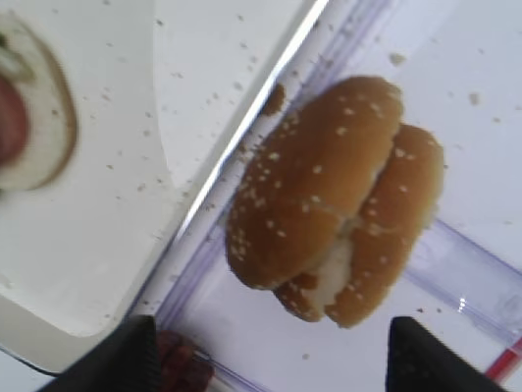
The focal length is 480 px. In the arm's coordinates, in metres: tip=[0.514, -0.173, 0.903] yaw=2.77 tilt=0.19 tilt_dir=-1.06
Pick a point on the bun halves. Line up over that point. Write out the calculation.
Bun halves: pixel (335, 201)
Where the gripper would land: (291, 286)
Offset right in the image ≈ 0.014 m
Offset up in the image ≈ 0.031 m
Image right, in the arm's axes = (cos(yaw), sin(yaw)) = (cos(2.77), sin(2.77)) = (-0.932, 0.363)
Image up, in the arm's axes = (-sin(yaw), cos(yaw)) = (-0.363, -0.932)
Move = offset right · image right + offset up · image up = 0.014 · (-0.932, 0.363) + 0.031 · (-0.363, -0.932) = (-0.024, -0.024) m
Goal = tip + move = (0.514, -0.173) + (-0.024, -0.024) = (0.490, -0.197) m
Length of the move = √((-0.024)² + (-0.024)²) = 0.034 m
Already lined up (within 0.02 m)? 0.034 ≥ 0.02, so no
